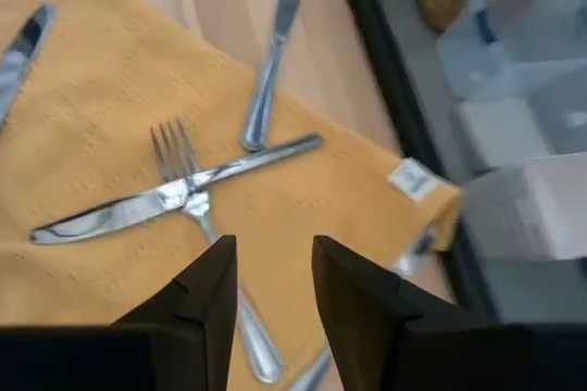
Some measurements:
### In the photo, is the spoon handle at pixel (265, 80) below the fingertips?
no

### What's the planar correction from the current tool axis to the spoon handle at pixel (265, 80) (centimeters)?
right 0.8 / up 4.2

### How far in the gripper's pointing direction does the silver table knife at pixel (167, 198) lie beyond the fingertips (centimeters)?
14.0

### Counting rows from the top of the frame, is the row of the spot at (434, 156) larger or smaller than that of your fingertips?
smaller

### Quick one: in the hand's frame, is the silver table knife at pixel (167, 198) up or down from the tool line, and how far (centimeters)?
down 3.5

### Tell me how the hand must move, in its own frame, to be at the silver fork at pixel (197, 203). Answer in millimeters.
left 44 / down 40 / forward 142

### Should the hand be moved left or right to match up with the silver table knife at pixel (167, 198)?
left

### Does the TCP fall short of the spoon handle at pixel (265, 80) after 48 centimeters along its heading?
no

